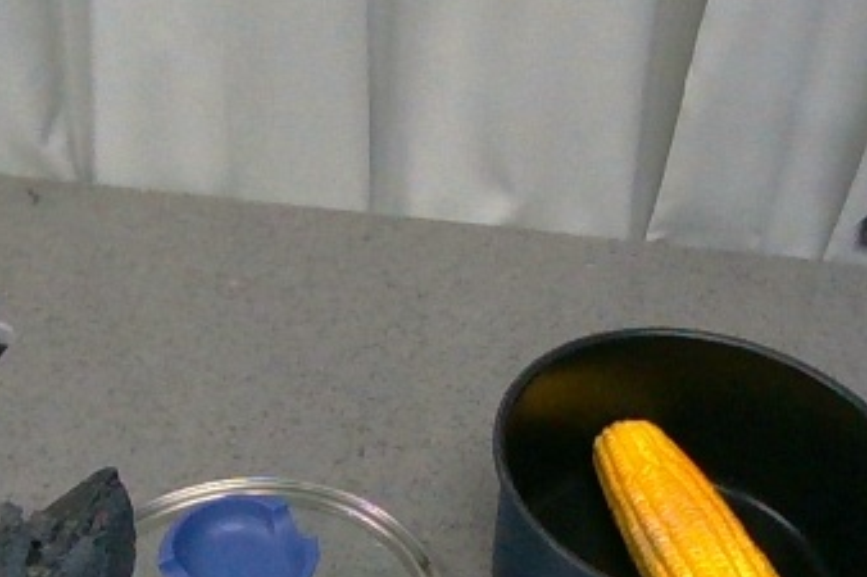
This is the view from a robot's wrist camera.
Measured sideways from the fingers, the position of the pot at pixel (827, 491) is 15.3 centimeters to the right.
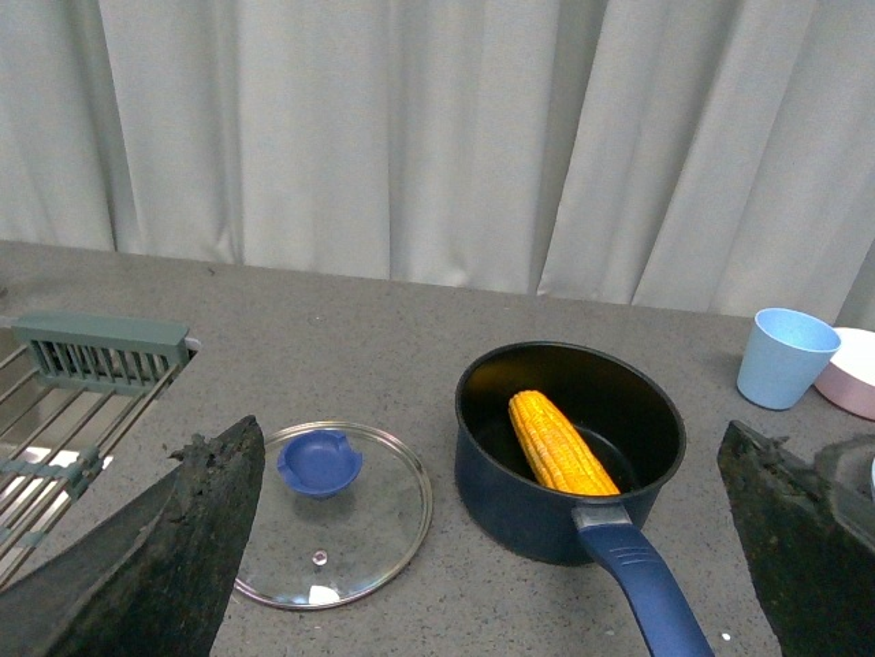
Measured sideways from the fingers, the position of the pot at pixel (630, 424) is 15.3 centimeters to the right.
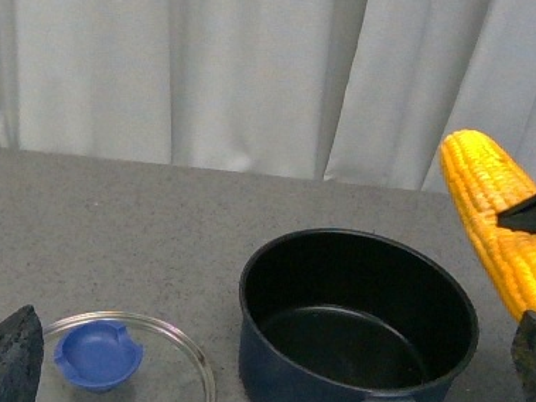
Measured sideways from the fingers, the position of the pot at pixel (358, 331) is 10.8 centimeters to the right.
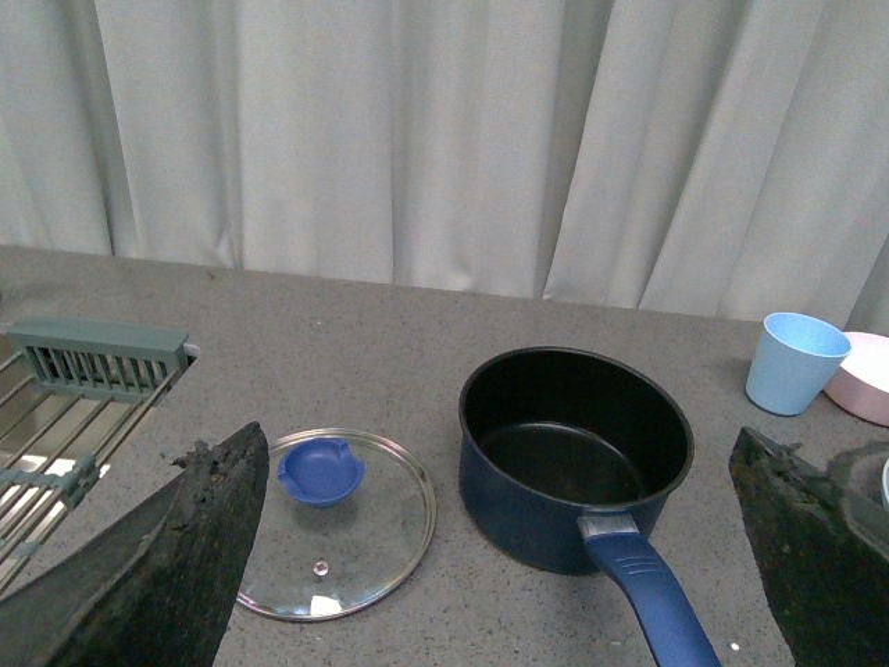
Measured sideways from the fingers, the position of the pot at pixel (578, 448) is 10.8 centimeters to the right.
